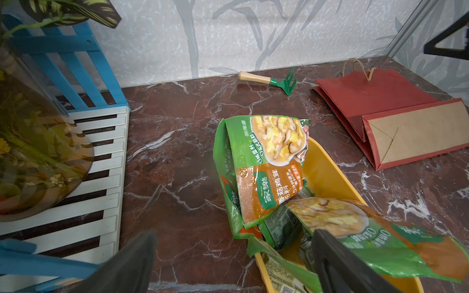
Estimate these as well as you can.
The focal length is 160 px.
The TCP must translate sideways to align with the yellow tray at (x=327, y=172), by 15 cm right.
